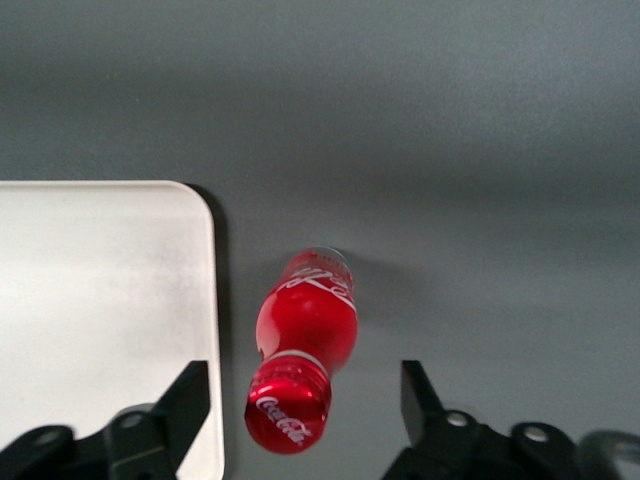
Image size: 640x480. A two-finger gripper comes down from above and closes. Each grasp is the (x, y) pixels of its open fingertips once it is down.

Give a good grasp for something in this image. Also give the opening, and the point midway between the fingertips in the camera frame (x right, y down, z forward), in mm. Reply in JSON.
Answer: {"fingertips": [[236, 337], [365, 358]], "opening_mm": 50, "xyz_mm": [-9, 41, 147]}

